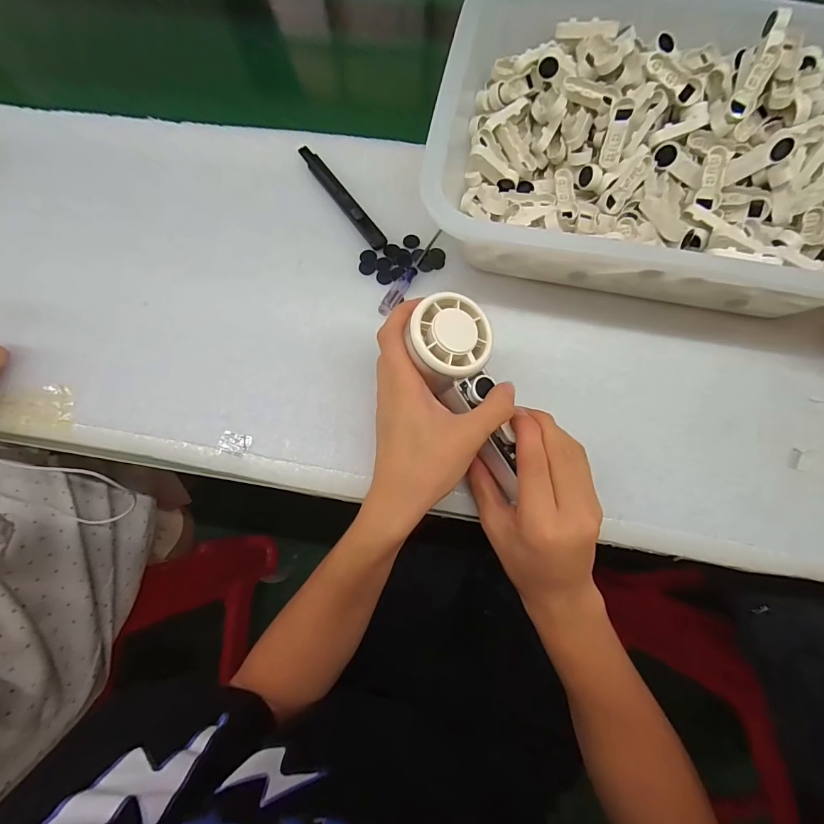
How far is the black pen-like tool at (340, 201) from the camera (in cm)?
37.3
